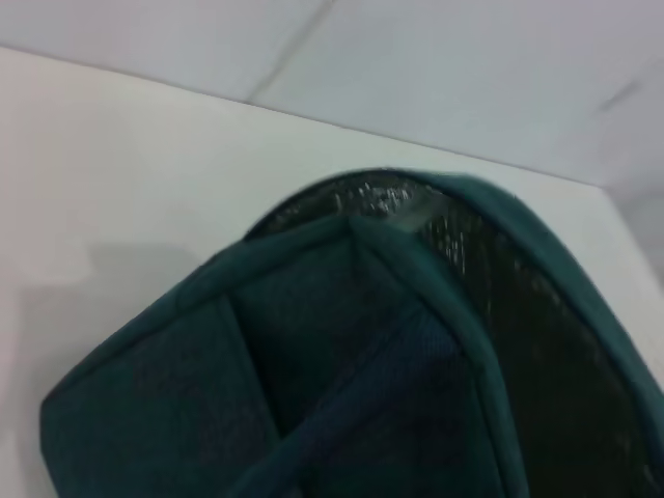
Depth check: which is nearer the camera, the surface at (32, 218) or the surface at (410, 60)? Reply in plain English.
Answer: The closer one is the surface at (32, 218).
Please determine whether the surface at (424, 38) is closer to the camera than the surface at (86, 48). True or false?
Answer: false
Estimate the distance from the camera to the surface at (419, 146). Reply in plain English.
Answer: 0.614 m.
Tell me how much more distant the surface at (639, 227) is than the surface at (652, 354). Reply in plain English.
Answer: Roughly 0.390 m.
I need the actual distance from the surface at (419, 146) to the surface at (86, 48), not the on-screen one. Reply in plain English.
Answer: Around 0.332 m.
